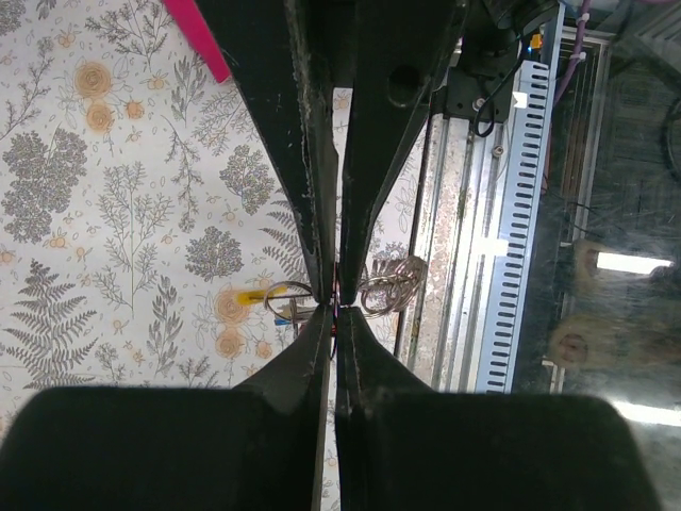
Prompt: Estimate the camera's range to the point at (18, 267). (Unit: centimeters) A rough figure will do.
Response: 44 cm.

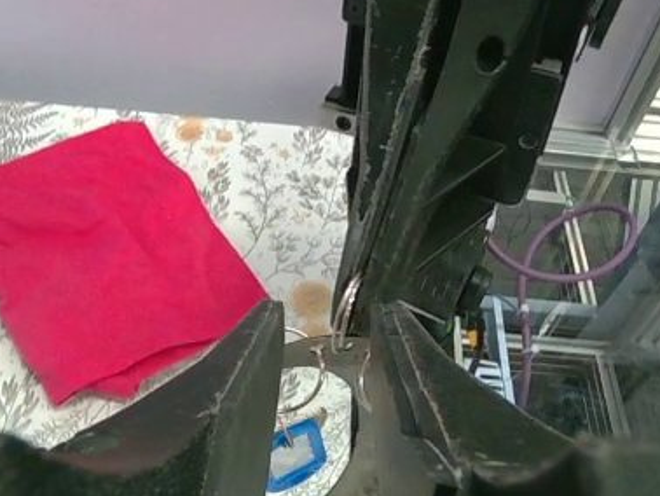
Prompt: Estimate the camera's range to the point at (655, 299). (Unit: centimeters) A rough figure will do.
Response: 83 cm.

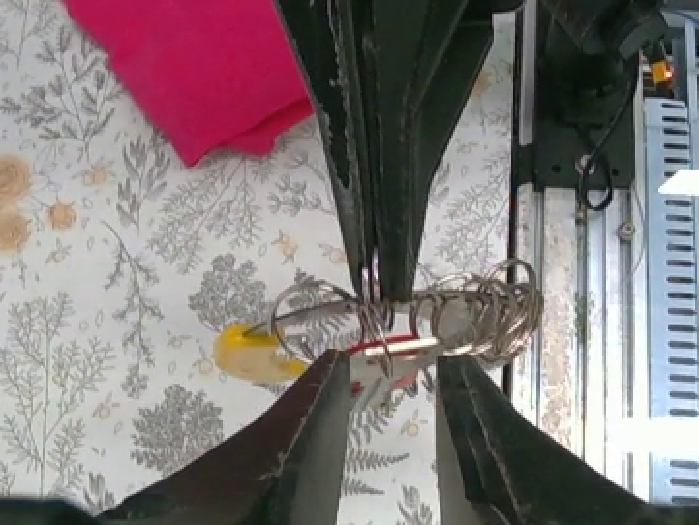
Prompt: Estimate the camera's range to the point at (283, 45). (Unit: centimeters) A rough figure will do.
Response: 55 cm.

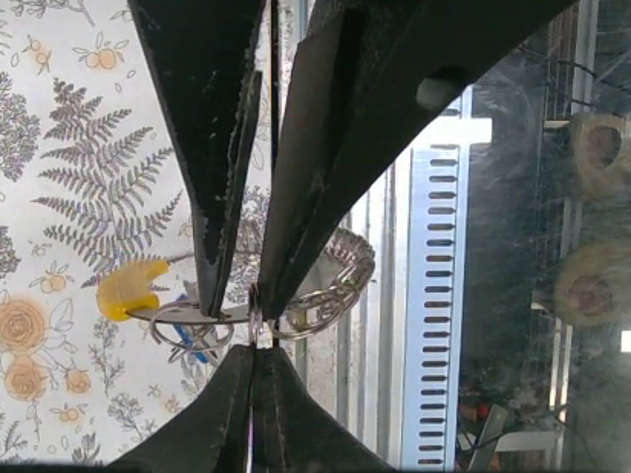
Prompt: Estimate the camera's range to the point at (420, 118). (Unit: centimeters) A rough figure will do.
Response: 10 cm.

